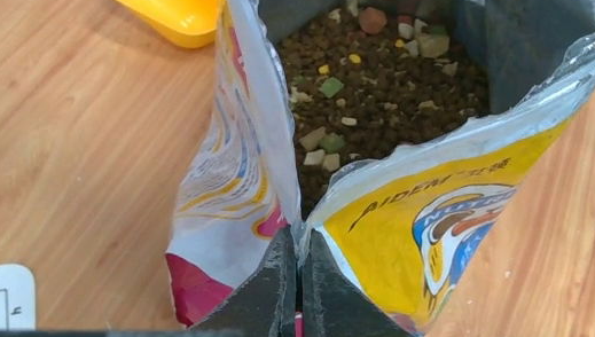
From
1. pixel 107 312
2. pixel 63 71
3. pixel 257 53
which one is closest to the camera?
pixel 257 53

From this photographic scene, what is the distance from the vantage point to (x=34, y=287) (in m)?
0.375

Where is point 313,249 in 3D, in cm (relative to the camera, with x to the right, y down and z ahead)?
(0.4, 2.0, 12.3)

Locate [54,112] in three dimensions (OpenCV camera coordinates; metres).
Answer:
(-0.214, -0.049, 0.440)

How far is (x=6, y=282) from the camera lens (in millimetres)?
372

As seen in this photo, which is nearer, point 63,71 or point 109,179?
point 109,179

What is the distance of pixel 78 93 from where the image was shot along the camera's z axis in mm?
450

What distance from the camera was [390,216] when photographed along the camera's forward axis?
174 mm

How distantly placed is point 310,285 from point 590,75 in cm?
10.4

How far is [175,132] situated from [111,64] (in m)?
0.094

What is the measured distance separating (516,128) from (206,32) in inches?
14.25

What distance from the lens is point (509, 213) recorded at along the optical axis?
1.511 ft

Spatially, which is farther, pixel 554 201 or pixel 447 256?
pixel 554 201

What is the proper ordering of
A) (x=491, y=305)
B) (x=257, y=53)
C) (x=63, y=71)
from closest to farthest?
(x=257, y=53) < (x=491, y=305) < (x=63, y=71)

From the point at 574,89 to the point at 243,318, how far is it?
4.60 inches

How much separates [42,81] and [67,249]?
0.161 meters

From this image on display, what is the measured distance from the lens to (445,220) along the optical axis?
0.672ft

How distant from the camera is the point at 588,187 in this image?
48.7cm

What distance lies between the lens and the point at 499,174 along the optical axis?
0.176m

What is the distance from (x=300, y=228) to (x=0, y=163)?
1.214ft

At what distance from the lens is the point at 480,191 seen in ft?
0.619

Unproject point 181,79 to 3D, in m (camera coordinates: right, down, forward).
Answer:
(-0.109, -0.084, 0.473)

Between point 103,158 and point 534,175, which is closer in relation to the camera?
point 103,158
